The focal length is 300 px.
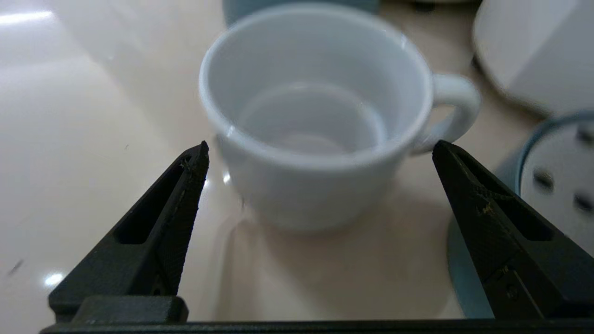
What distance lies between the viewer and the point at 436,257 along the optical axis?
0.147 m

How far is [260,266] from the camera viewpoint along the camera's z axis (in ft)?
0.472

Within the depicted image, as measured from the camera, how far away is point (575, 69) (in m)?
0.138

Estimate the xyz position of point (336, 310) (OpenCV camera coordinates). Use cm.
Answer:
(1.7, 6.4, 13.4)

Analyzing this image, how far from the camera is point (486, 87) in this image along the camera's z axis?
21.1cm

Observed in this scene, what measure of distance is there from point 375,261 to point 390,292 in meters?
0.015

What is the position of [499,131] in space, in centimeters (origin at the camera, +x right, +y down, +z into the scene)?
(12.8, -2.2, 19.1)

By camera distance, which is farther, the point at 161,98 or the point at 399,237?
the point at 161,98

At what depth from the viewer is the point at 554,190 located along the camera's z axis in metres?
0.115

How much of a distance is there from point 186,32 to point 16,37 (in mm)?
132

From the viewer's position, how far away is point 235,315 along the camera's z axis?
13.2cm

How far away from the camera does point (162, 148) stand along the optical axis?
18.1cm

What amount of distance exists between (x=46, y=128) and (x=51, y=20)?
12.9cm

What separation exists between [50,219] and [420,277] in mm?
189

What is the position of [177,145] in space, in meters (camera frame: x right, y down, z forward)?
(-0.074, -0.013, 0.183)

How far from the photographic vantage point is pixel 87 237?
0.150 meters

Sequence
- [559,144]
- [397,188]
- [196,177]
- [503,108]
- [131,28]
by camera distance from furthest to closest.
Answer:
[131,28] > [503,108] > [397,188] > [559,144] > [196,177]

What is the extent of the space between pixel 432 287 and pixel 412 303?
1.3cm

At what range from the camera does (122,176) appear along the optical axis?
0.170 metres

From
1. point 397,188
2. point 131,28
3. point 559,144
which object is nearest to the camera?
point 559,144

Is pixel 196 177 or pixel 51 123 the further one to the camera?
pixel 51 123

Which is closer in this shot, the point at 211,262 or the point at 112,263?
the point at 112,263

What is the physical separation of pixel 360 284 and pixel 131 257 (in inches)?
4.07
